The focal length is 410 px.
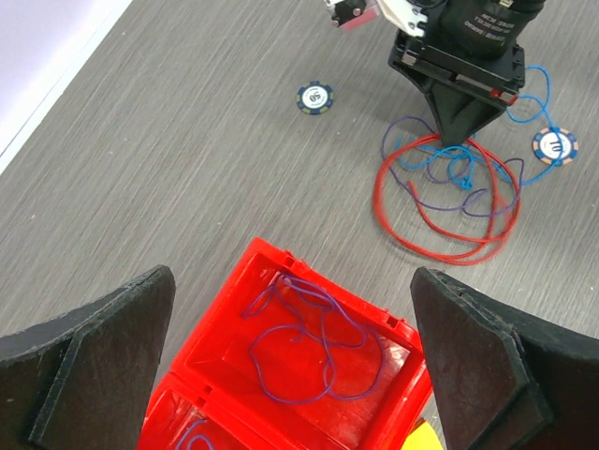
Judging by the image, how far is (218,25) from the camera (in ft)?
1.58

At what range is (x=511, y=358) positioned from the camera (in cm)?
8.1

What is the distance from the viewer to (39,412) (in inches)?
2.81

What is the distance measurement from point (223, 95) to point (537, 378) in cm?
43.9

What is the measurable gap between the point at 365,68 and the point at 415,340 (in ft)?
0.96

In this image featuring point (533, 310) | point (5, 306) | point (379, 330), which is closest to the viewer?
point (379, 330)

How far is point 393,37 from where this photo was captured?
1.448 ft

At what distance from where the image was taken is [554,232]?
1.191ft

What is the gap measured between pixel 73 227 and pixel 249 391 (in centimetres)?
26.4

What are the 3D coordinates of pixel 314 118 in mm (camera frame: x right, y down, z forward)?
(16, -113, 429)

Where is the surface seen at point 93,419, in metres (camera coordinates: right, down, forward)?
(-0.046, 0.043, 0.090)

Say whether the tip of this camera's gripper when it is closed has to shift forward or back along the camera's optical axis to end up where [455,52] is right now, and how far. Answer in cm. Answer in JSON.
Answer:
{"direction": "forward", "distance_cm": 14.0}

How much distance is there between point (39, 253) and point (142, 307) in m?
0.40

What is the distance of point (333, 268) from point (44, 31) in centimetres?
42.9

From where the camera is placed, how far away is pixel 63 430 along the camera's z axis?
78mm

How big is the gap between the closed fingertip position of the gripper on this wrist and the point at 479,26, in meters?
0.23

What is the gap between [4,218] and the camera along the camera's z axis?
45.4 centimetres

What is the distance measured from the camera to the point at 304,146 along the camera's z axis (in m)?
0.42

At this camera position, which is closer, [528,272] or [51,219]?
[528,272]

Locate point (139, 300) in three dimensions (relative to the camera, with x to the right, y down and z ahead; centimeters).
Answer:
(-4.5, 2.1, 11.5)

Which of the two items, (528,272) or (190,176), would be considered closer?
(528,272)

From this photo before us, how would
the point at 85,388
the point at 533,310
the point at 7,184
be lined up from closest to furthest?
the point at 85,388
the point at 533,310
the point at 7,184

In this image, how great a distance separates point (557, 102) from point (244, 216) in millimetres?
332

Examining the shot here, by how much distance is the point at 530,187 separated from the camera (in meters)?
0.38

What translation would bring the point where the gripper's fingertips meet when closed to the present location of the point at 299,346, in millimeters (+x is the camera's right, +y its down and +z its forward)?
(0, 91, 218)

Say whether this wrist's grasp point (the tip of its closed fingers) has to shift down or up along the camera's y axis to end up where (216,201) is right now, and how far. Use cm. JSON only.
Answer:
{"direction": "up", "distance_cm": 4.3}
